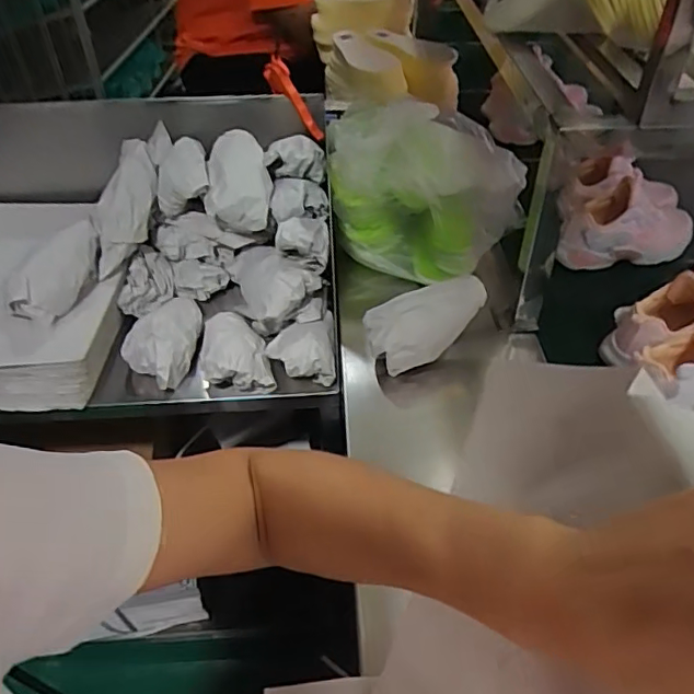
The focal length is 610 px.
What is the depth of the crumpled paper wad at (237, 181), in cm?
85.7
